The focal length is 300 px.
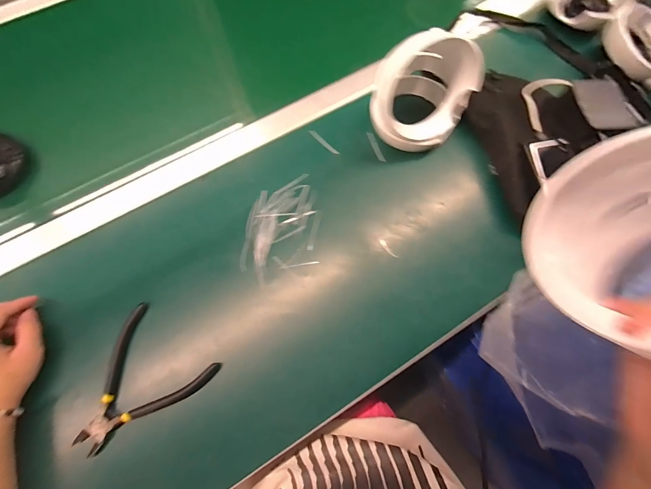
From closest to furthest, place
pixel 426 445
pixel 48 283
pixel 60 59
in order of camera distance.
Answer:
pixel 48 283 → pixel 426 445 → pixel 60 59

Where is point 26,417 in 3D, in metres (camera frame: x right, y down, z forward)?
(-0.309, 0.179, 0.312)

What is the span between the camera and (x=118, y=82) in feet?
2.488

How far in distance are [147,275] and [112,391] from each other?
14.0cm

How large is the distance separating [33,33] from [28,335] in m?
0.620

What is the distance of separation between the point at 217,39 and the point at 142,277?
0.688 metres

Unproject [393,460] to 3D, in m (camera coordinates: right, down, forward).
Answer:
(0.082, 0.261, 0.366)

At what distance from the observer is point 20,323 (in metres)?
0.327

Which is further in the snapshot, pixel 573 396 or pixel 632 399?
pixel 573 396

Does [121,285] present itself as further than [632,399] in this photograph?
Yes

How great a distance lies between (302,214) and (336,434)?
302 mm

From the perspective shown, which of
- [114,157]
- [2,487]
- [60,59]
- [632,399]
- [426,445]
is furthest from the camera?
[114,157]

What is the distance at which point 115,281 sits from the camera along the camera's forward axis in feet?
1.262

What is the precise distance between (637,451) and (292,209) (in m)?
0.367

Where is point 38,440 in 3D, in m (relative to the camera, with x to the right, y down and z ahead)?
(-0.300, 0.204, 0.316)

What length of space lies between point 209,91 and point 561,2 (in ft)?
2.664

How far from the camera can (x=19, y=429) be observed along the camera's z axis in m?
0.309

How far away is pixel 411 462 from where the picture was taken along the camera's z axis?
35.4 cm

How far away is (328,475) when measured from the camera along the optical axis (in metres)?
0.382

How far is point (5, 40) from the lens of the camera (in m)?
0.581

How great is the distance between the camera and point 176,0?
66.9cm

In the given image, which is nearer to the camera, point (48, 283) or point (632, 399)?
point (632, 399)

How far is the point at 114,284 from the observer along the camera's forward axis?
1.259 ft
